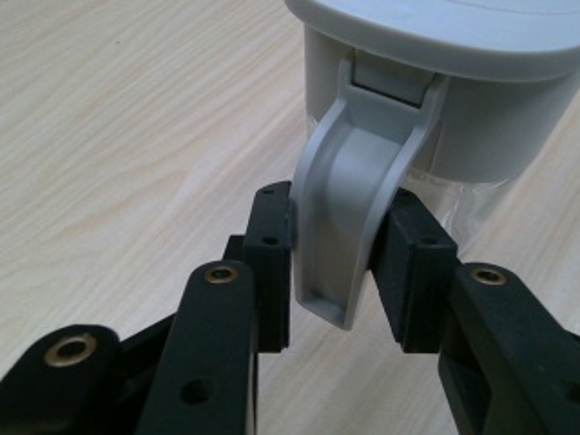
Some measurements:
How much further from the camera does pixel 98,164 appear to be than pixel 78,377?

15.8 centimeters

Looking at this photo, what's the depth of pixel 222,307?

6.8 centimeters

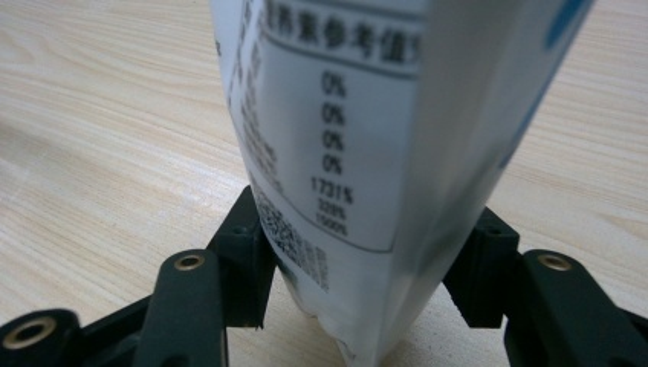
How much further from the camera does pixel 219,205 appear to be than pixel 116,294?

2.5 centimeters

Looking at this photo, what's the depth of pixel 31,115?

19.8 centimeters

